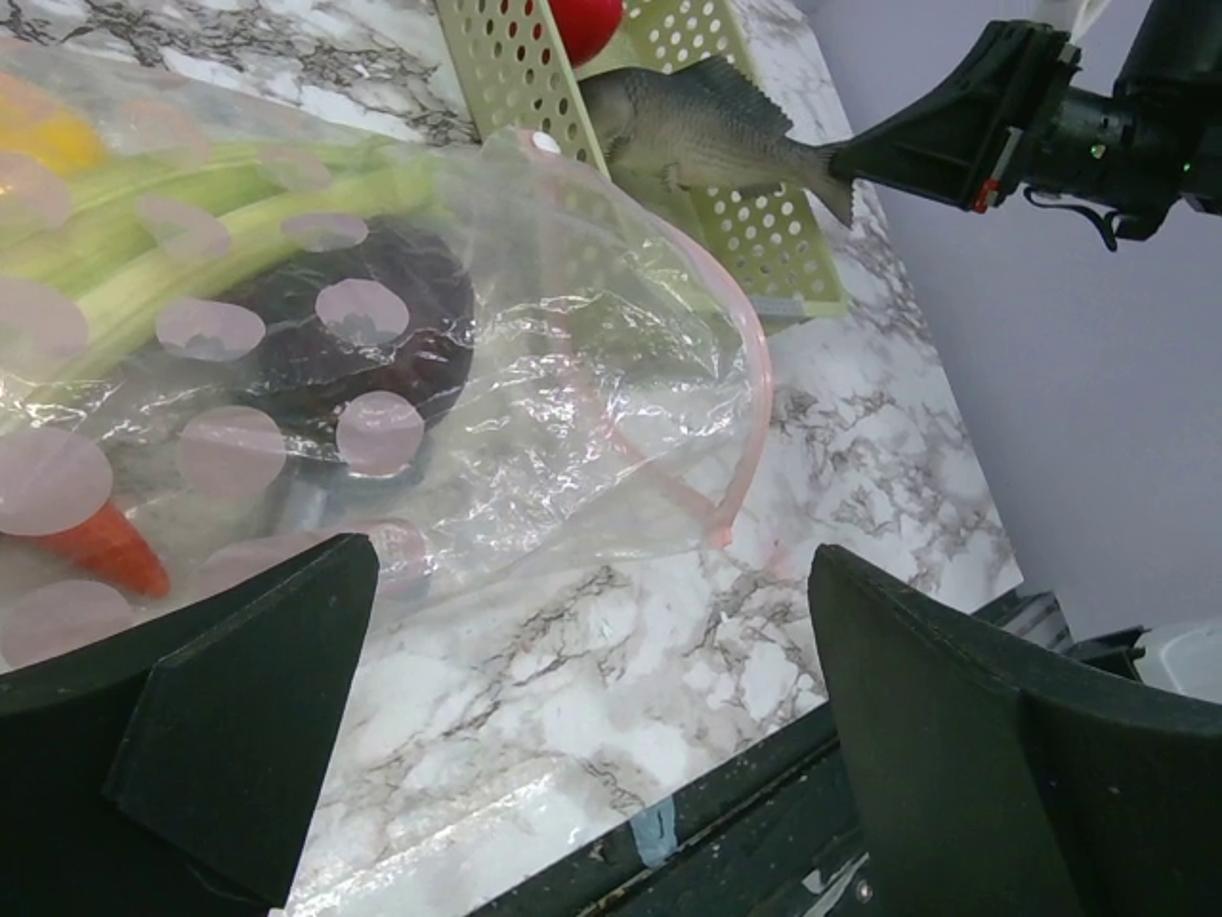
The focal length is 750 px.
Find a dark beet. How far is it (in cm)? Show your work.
Pixel: (361, 335)
Endpoints: (248, 369), (472, 300)
Span in pixels = √((472 − 248)² + (369 − 300)²) = 234 px
Physical span ≈ 7.2 cm
Distance from the camera = focal length × physical span / span in pixels = 750 × 7.2 / 234 = 23.1 cm
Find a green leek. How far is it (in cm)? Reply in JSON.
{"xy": [212, 205], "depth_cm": 23.0}
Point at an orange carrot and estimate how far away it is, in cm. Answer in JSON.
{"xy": [105, 545], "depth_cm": 18.1}
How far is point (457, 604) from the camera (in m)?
0.33
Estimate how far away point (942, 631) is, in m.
0.10
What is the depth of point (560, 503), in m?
0.26
